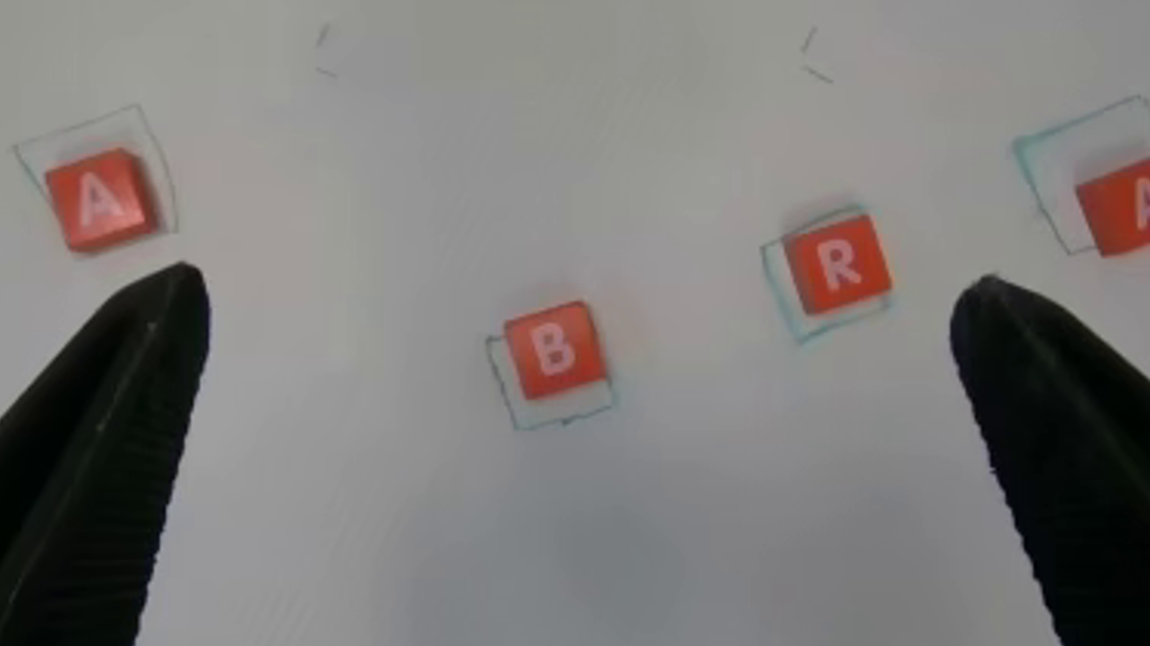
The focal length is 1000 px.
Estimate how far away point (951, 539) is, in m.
0.373
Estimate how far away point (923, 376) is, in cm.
37.5
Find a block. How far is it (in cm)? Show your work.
Pixel: (1133, 201)
Edges: (1122, 171), (1149, 240)
Apparent span = sqrt((1149 - 1122)^2 + (240 - 171)^2) = 74 px
Physical span ≈ 2.7 cm
Depth = focal length * physical span / apparent span = 1000 * 2.7 / 74 = 36.5 cm
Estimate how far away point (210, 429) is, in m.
0.365
